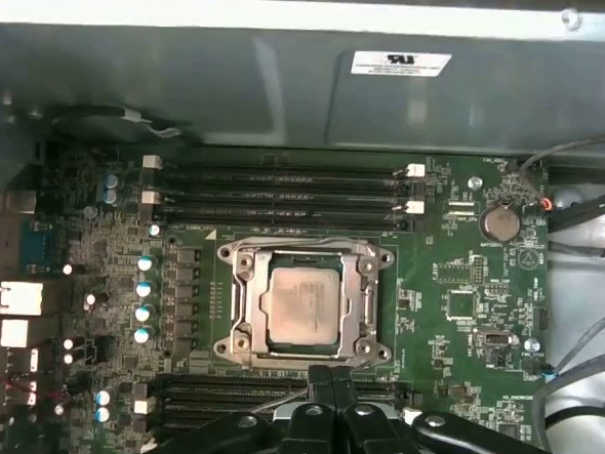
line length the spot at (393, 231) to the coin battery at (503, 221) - 0.064 metres
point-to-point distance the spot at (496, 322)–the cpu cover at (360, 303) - 0.083 metres
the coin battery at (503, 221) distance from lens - 0.234 metres
